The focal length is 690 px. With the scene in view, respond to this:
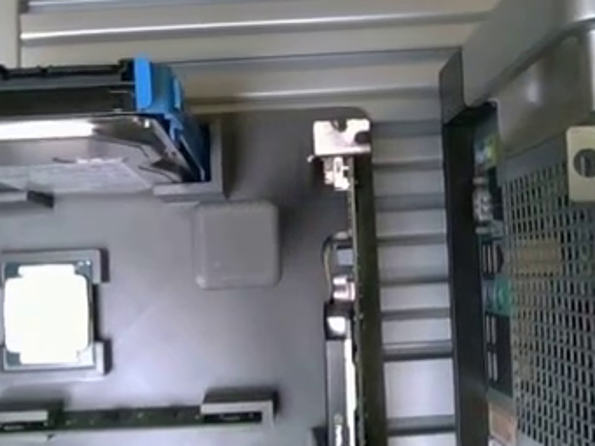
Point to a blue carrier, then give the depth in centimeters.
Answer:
(6, 114), 21.3 centimeters

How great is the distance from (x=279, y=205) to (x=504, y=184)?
11.4 centimetres

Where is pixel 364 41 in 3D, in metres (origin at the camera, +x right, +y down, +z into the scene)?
(0.036, -0.099, 0.377)

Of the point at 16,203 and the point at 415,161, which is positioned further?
the point at 415,161

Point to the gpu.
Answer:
[363, 324]

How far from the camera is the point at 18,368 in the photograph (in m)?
0.340

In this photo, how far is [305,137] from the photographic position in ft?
1.202

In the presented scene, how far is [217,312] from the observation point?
357 mm

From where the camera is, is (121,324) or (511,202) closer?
(511,202)

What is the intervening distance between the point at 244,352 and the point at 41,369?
10.3 centimetres

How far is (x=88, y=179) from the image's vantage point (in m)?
0.297

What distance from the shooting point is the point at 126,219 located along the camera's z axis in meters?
0.357

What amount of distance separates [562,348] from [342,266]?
89 millimetres

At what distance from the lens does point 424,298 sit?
14.49 inches

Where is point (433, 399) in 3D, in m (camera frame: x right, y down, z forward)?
(0.071, 0.093, 0.365)

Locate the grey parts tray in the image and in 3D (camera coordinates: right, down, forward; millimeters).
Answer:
(144, 324), at (-80, 53, 354)

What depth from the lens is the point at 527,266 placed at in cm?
29.2

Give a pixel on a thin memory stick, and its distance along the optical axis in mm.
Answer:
[128,415], 340 mm

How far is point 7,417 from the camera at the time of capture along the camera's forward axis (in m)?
0.326

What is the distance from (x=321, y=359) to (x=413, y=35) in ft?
0.594

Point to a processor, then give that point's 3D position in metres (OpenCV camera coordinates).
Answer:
[48,315], at (-0.125, 0.047, 0.339)

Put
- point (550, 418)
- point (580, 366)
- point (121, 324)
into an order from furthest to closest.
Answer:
point (121, 324)
point (550, 418)
point (580, 366)
